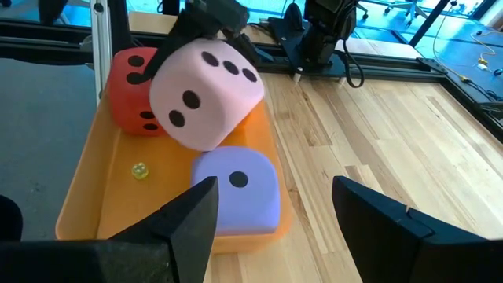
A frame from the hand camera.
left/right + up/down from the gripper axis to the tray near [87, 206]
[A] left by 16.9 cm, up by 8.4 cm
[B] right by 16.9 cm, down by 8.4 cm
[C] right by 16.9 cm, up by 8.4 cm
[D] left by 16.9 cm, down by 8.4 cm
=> D
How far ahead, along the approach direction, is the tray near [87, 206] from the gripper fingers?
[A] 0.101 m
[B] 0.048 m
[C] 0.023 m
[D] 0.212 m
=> A
